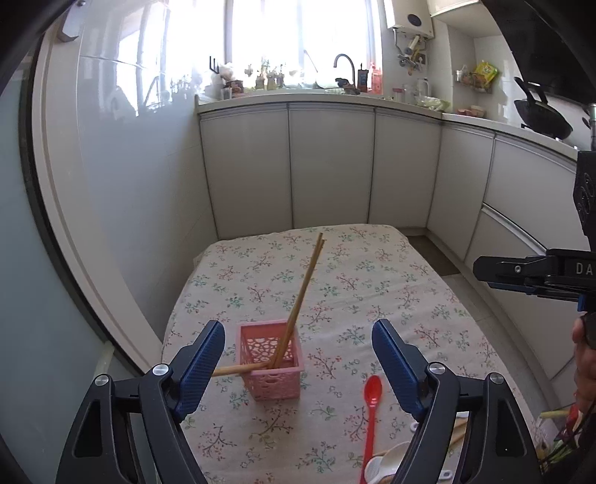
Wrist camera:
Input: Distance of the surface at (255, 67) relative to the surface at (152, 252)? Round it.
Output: 1.40 m or so.
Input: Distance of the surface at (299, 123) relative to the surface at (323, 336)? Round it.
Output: 0.89 m or so.
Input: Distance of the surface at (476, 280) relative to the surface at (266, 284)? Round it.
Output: 1.00 m or so.
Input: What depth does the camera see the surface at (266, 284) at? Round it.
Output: 0.51 m or so.
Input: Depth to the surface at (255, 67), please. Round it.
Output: Looks like 1.11 m.
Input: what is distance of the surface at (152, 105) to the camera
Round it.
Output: It's about 0.44 m away.
